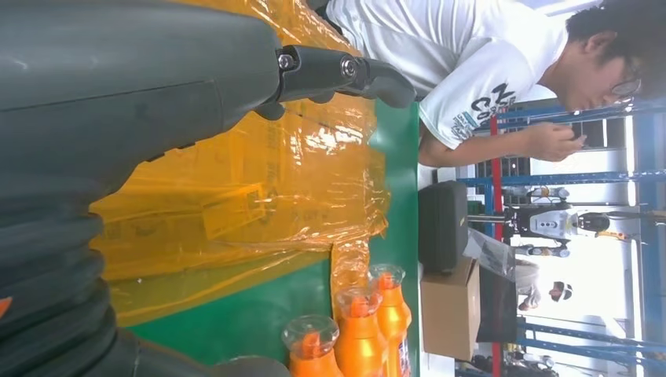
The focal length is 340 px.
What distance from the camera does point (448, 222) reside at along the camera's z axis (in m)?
0.879

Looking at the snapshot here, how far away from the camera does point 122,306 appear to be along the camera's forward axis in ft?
0.739
